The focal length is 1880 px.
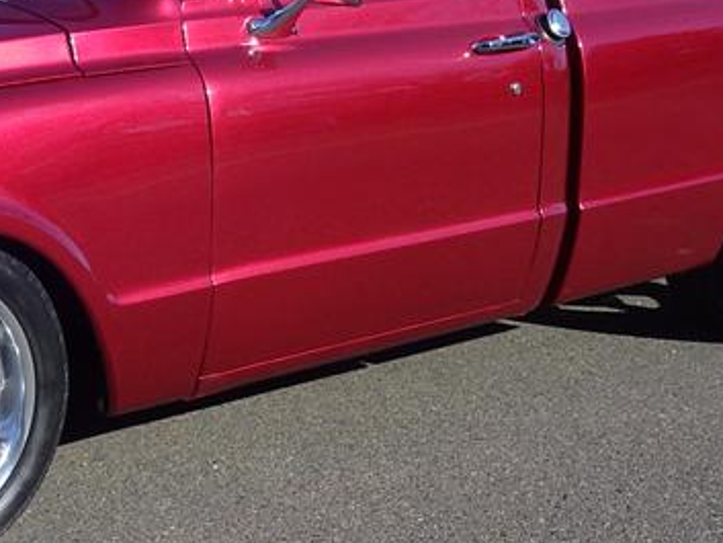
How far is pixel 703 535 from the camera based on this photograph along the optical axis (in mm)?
4632

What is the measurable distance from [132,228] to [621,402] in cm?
192

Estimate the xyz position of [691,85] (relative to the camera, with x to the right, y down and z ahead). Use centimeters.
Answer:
(94, -54, 555)

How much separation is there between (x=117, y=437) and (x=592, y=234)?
144 centimetres

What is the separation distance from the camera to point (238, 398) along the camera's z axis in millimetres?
5396

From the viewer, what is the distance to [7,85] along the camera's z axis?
160 inches

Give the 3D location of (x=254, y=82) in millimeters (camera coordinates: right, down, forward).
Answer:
(-250, -445, 4458)

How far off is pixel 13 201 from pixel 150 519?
93 cm

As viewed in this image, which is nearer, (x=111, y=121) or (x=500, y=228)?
(x=111, y=121)

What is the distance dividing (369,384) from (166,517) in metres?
1.25

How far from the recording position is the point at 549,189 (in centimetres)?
523

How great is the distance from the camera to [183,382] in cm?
453

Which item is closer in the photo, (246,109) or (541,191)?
(246,109)

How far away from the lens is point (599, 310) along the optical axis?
661 centimetres

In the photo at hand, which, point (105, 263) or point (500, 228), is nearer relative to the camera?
point (105, 263)

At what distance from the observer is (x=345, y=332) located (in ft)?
16.0

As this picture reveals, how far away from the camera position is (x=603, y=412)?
18.1 feet

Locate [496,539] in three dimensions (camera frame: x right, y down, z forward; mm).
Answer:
(307, 621, 4517)

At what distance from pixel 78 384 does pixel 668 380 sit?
2083mm

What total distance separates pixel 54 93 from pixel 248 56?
57 centimetres

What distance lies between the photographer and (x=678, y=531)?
183 inches
